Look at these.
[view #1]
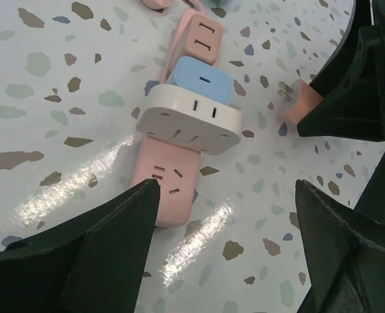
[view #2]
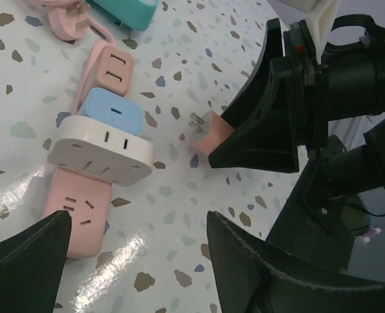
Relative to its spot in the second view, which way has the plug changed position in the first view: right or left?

right

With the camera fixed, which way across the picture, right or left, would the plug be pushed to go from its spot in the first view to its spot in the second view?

left

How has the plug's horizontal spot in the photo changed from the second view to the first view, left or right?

right

